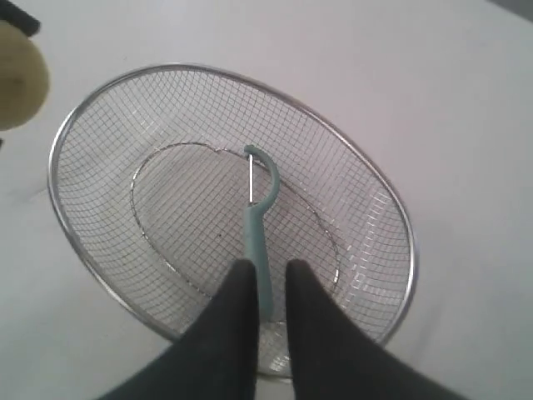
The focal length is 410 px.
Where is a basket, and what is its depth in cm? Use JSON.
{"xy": [408, 242], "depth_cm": 31.2}
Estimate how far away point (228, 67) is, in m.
0.456
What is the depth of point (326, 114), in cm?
43.7
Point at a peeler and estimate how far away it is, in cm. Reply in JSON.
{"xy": [256, 226], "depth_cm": 36.3}
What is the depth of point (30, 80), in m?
0.195
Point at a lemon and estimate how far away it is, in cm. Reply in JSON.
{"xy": [17, 75], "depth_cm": 18.9}
